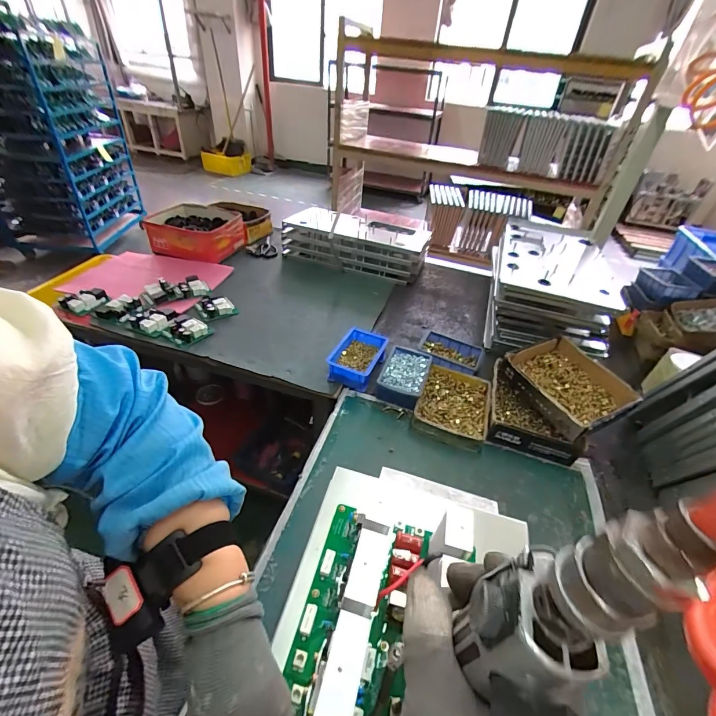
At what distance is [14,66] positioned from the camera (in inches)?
68.10

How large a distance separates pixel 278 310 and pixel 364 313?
9.42 inches

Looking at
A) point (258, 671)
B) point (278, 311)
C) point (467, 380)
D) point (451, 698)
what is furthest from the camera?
point (278, 311)

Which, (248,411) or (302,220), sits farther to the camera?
(248,411)

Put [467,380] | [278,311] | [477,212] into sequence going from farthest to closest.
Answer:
1. [477,212]
2. [278,311]
3. [467,380]

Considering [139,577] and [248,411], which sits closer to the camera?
[139,577]

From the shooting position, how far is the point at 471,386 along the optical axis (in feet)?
2.613

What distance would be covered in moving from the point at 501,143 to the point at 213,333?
2.415m

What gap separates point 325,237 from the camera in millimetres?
1164

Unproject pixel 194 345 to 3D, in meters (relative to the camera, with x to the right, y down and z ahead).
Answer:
(-0.382, -0.029, 0.846)

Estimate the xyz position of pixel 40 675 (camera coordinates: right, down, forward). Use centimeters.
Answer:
(-17.1, 17.1, 19.5)

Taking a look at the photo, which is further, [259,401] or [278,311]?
[259,401]

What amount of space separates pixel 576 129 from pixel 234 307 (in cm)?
213.3

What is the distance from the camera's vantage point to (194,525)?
29.2 centimetres

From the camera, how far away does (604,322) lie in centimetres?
81.2

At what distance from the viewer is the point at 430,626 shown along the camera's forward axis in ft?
0.557

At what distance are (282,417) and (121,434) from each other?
3.431ft

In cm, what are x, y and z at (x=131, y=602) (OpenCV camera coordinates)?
(-17.5, 18.9, 28.0)

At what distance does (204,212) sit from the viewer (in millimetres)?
1238

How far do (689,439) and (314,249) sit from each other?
104.2cm

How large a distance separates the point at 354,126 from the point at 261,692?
2.512m

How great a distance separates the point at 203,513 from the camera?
29.7cm

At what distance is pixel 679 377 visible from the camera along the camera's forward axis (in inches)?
25.96
